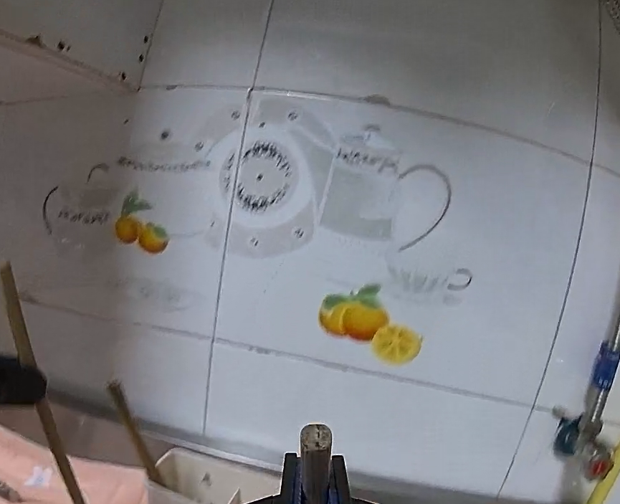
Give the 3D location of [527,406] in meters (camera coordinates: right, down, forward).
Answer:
(0.219, 0.143, 0.384)

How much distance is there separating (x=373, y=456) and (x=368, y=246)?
0.210 m

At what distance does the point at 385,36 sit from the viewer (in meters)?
0.386

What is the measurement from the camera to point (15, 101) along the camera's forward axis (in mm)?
444

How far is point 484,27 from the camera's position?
371 mm

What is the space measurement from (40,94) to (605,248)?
0.634m

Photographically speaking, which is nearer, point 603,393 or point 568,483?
point 603,393

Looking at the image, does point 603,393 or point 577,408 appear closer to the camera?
point 603,393

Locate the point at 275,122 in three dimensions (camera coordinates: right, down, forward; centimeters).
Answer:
(-3.1, -12.4, 40.5)

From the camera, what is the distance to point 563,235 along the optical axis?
1.217 ft

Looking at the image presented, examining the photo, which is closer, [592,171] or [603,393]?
[603,393]

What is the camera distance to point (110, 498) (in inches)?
15.19

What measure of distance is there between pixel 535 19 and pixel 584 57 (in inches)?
2.41

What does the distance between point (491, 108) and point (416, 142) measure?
0.266ft

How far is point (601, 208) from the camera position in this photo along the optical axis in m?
0.363

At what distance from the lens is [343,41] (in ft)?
1.285

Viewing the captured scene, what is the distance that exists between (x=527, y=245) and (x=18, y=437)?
62.6 centimetres

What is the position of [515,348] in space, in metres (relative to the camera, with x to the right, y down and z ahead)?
(0.197, 0.084, 0.383)

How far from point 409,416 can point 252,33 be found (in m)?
0.410

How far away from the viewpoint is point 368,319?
0.403 metres

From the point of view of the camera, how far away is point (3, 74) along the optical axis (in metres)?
0.443
